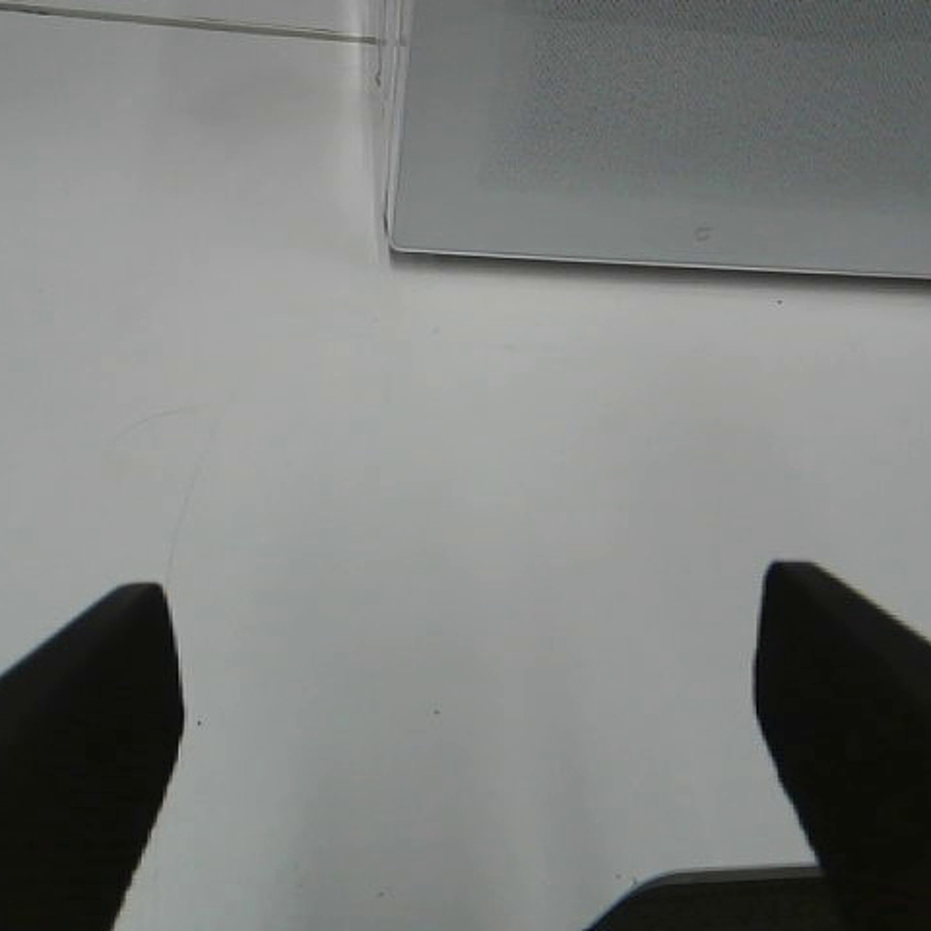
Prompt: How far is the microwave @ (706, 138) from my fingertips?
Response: about 41.4 centimetres

